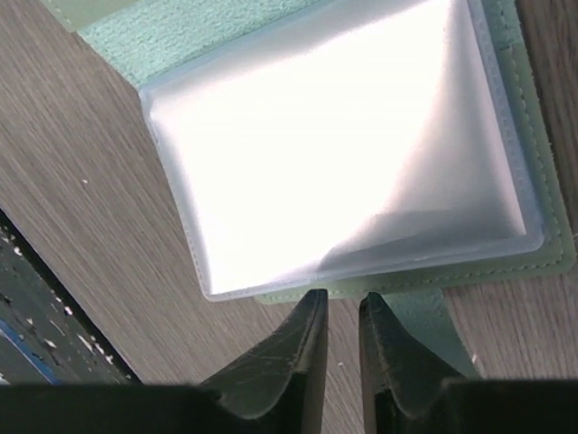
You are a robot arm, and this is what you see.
Q: Along the viewing direction, how far away is pixel (x=422, y=266) in centimeters? Number only.
A: 12.6
Q: Which is the far one, pixel (x=297, y=200) or pixel (x=53, y=53)?
A: pixel (x=53, y=53)
Q: how far away is pixel (x=118, y=64) from the camera in this shot
Report lengths in centimeters. Number only.
A: 14.9
Q: Say whether pixel (x=1, y=318) sits closer to the lens than pixel (x=505, y=167) does.
A: No
Q: camera to pixel (x=537, y=276) distance pls
Report lengths in centimeters. Number only.
A: 13.6
Q: Please determine how far apart pixel (x=505, y=167) and pixel (x=118, y=64) are. Report lengths in centimeters. Number only.
A: 10.7
Q: Work out how far pixel (x=422, y=266) is from pixel (x=53, y=53). Report lengths in centimeters. Number only.
A: 12.6
